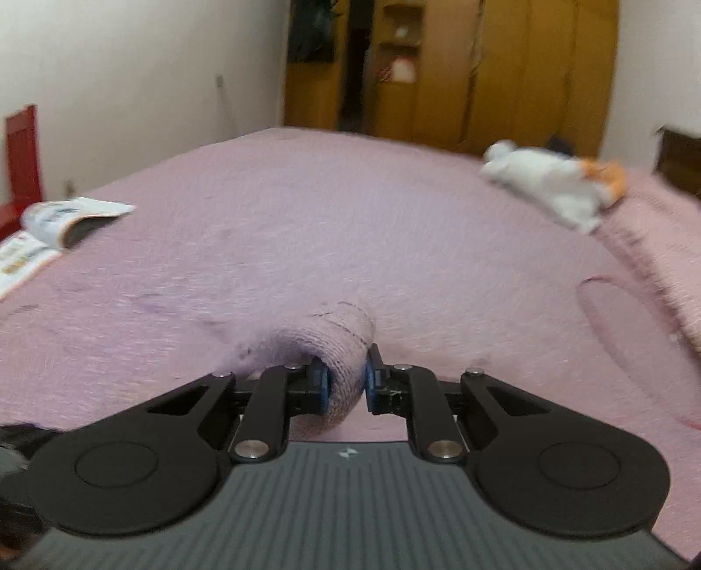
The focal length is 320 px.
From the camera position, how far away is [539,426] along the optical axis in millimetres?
58

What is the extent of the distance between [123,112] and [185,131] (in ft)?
1.972

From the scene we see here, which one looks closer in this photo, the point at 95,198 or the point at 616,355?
the point at 616,355

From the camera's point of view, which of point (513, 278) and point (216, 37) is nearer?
point (513, 278)

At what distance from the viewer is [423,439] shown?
6.1cm

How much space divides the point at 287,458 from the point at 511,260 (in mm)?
574

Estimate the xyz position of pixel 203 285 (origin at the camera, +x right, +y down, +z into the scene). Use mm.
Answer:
(-187, 8, 388)

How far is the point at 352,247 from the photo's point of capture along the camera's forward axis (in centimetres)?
51.3

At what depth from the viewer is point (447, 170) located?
3.447 ft

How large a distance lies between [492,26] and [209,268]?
2.730 m

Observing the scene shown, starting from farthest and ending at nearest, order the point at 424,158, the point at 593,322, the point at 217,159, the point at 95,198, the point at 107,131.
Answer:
the point at 107,131 → the point at 424,158 → the point at 217,159 → the point at 95,198 → the point at 593,322

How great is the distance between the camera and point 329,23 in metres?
2.236

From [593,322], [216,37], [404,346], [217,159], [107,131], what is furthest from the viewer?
[216,37]

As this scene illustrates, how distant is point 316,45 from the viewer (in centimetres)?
233.5

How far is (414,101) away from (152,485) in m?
2.865

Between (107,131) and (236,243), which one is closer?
(236,243)

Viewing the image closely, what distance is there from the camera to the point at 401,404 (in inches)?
3.69

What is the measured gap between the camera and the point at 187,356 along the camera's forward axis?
0.292 meters

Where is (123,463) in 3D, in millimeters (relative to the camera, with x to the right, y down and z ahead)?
(-43, 35, 43)

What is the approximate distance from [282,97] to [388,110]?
1233mm

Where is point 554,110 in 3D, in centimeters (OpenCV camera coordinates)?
(166.7, -137.2, 203.6)

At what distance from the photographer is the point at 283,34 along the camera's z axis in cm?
267.8

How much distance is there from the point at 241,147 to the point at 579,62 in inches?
106.06
